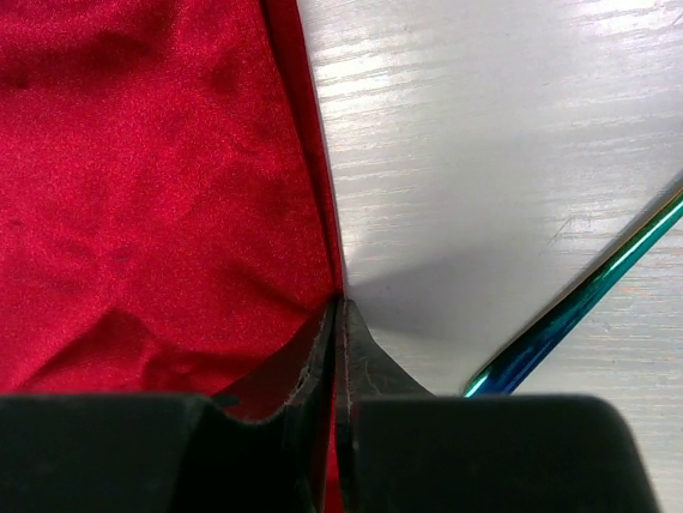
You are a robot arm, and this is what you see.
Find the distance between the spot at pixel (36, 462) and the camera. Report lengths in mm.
32 mm
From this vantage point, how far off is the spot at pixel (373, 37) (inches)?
5 in
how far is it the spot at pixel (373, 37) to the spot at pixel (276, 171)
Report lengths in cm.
5 cm
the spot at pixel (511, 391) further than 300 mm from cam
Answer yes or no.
no
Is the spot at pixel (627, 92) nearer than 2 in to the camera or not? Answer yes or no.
no
